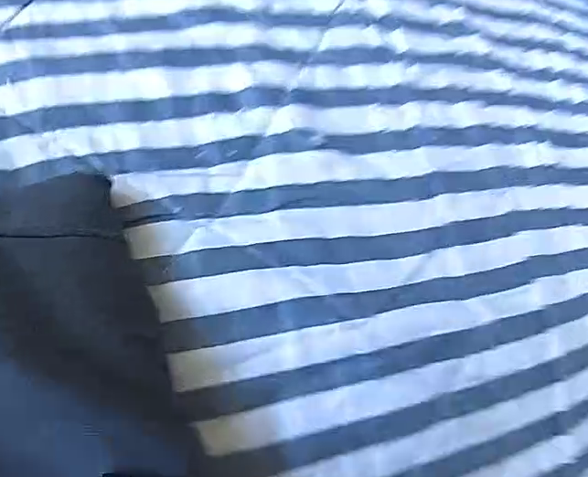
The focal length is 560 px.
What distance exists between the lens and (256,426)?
0.243 meters

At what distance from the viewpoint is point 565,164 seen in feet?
1.330

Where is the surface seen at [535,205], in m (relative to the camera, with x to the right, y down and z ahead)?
(0.170, -0.029, 0.373)

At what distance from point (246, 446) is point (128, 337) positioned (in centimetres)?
7.2

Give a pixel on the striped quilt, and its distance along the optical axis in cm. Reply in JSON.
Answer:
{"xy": [266, 104], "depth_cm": 31.6}

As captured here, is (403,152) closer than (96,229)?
No

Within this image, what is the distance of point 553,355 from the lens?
0.334 m

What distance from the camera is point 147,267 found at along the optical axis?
0.825 ft

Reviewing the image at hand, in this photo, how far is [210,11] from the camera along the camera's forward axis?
33.1cm

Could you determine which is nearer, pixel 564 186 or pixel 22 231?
pixel 22 231

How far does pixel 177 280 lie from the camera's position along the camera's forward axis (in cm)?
25.4

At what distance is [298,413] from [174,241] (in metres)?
0.098

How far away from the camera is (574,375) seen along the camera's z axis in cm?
33.8

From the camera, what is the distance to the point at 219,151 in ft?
0.954

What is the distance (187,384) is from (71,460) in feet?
0.219

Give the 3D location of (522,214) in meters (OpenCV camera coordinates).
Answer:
(0.156, -0.021, 0.364)

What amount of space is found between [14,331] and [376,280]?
18.1 cm
